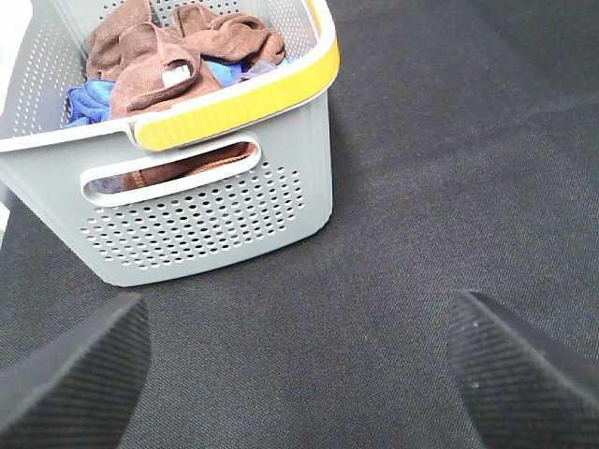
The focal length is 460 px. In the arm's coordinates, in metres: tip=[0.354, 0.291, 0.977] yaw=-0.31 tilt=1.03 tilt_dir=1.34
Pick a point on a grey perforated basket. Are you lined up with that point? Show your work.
Grey perforated basket: pixel (207, 219)
Where the gripper would land if lowered vertically: below the image
Gap right in the image: about -0.091 m
Gap up in the image: about 0.167 m
Image right, in the arm's axes = (cos(yaw), sin(yaw)) = (cos(-0.31), sin(-0.31)) = (0.952, -0.305)
Image up, in the arm's axes = (-sin(yaw), cos(yaw)) = (0.305, 0.952)
Move = gap right * image right + gap up * image up = -0.091 * (0.952, -0.305) + 0.167 * (0.305, 0.952) = (-0.036, 0.187) m
Target = tip + move = (0.354, 0.291) + (-0.036, 0.187) = (0.318, 0.478) m
Length of the move = sqrt((-0.036)^2 + 0.187^2) = 0.190 m
Lined up (within 0.02 m)? 0.190 >= 0.02, so no
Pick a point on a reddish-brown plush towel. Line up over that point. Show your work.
Reddish-brown plush towel: pixel (153, 61)
Where the gripper would land if lowered vertically: below the image
Gap right in the image: about -0.171 m
Gap up in the image: about 0.375 m
Image right, in the arm's axes = (cos(yaw), sin(yaw)) = (cos(-0.31), sin(-0.31)) = (0.952, -0.305)
Image up, in the arm's axes = (-sin(yaw), cos(yaw)) = (0.305, 0.952)
Move = gap right * image right + gap up * image up = -0.171 * (0.952, -0.305) + 0.375 * (0.305, 0.952) = (-0.048, 0.409) m
Target = tip + move = (0.354, 0.291) + (-0.048, 0.409) = (0.306, 0.700) m
Length of the move = sqrt((-0.048)^2 + 0.409^2) = 0.412 m
Lined up before the move (within 0.02 m)? 0.412 >= 0.02, so no
